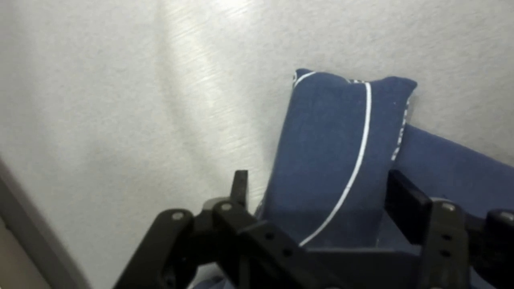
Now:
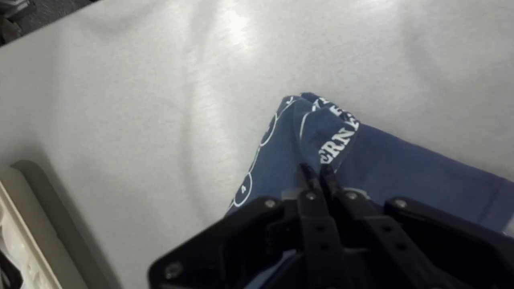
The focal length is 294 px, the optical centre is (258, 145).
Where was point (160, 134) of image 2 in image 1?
[111, 88]
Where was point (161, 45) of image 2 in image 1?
out of view
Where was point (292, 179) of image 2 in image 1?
moved
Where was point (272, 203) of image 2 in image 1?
on the gripper
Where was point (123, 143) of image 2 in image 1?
[67, 104]
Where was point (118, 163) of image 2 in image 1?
[64, 131]
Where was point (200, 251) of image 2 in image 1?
on the gripper
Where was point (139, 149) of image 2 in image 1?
[88, 111]
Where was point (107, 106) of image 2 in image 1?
[42, 57]
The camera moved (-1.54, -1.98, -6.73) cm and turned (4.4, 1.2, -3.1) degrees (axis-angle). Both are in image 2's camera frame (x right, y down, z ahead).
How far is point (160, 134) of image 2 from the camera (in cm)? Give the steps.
Same point in image 1: (111, 88)
Lens distortion: small
With the camera's turn undone = (111, 88) rotated by (-4.4, -1.2, 3.1) degrees = (108, 103)
Parallax in x = 108 - 160 = -52 px
Pixels from centre = 108 - 258 = -150 px
Depth = (focal length × move right - pixels from centre × move ahead) / parallax = (294 × (-1.54) - (-150) × (-6.73)) / (-52) = (-452.76 - 1009.5) / (-52) = -1462.26 / (-52) = 28.1 cm
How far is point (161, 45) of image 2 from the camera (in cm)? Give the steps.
Same point in image 1: out of view, so can't triangulate
Estimated depth ≈ 27.2 cm
